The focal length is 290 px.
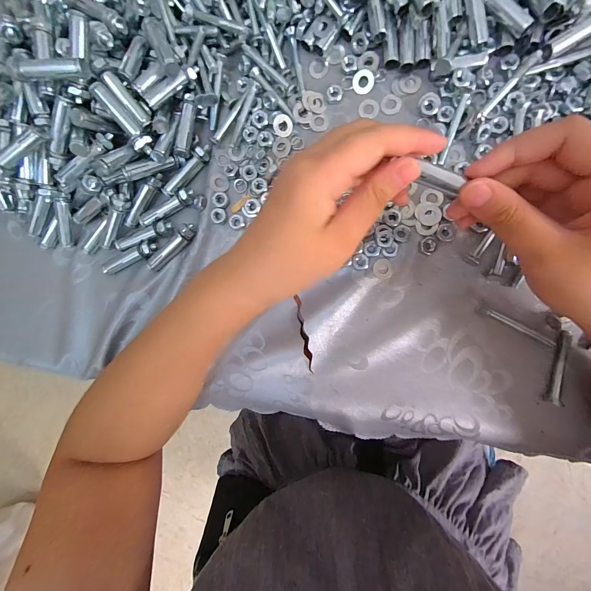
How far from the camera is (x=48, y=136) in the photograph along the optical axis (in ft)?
0.736

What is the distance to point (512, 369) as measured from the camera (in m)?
0.225

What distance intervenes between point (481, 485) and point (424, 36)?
47.6 centimetres

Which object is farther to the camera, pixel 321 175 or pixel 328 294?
pixel 328 294

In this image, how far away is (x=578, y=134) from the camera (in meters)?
0.129

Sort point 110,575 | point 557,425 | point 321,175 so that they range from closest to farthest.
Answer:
1. point 321,175
2. point 110,575
3. point 557,425

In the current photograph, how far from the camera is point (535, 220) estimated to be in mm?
143

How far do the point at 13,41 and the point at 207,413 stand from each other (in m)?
1.153

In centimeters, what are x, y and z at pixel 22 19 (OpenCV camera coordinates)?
(-21.0, -21.2, 22.5)

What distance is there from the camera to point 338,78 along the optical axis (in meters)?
0.243

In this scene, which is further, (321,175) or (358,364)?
(358,364)

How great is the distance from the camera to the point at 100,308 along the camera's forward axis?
26.8 centimetres

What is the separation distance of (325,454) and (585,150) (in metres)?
0.377

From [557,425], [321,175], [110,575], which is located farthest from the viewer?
[557,425]

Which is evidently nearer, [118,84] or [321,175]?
[321,175]

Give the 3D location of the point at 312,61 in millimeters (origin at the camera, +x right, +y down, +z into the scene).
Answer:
(14, -197, 247)

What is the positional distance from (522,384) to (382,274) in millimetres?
134

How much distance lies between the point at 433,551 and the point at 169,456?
1.118 metres

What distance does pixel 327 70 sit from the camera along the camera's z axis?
0.245 m

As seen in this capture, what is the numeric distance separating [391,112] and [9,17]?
0.981ft

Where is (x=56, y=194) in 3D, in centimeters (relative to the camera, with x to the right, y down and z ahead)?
(-20.3, -8.6, 24.8)

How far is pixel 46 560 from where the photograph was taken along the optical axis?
18.5 centimetres
